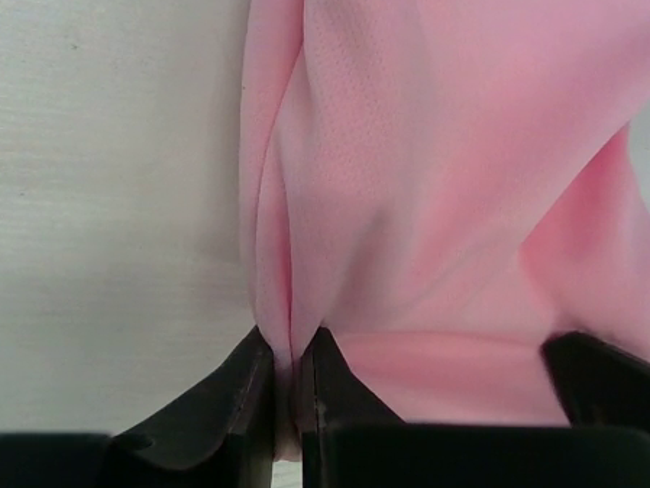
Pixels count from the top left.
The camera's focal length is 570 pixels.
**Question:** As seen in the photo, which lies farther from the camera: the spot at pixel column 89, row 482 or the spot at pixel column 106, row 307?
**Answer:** the spot at pixel column 106, row 307

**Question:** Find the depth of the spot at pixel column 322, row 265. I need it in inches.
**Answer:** 5 inches

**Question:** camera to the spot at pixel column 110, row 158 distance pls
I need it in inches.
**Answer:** 6 inches

